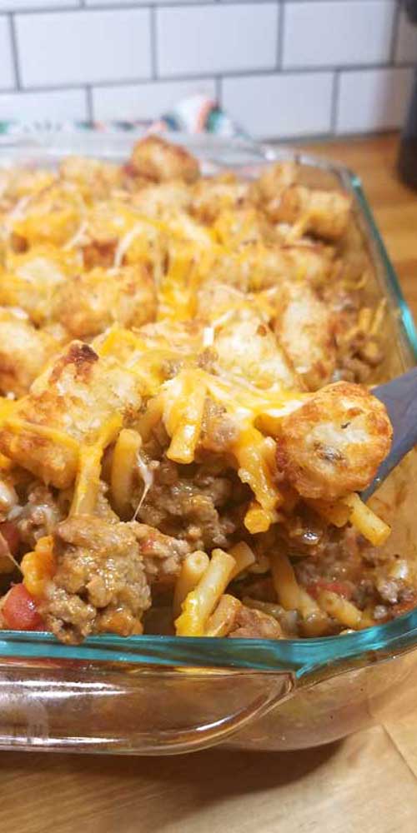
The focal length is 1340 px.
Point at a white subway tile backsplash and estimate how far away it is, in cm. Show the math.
Position in the image: (82, 46)
Edges: (19, 51), (149, 42)
Apparent span = sqrt((149 - 19)^2 + (51 - 42)^2) = 130 px
Actual span ≈ 15.0 cm
Depth = focal length * actual span / apparent span = 1340 * 15.0 / 130 = 154.6 cm
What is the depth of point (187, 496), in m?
0.840
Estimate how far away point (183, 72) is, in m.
1.586
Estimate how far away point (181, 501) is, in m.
0.840
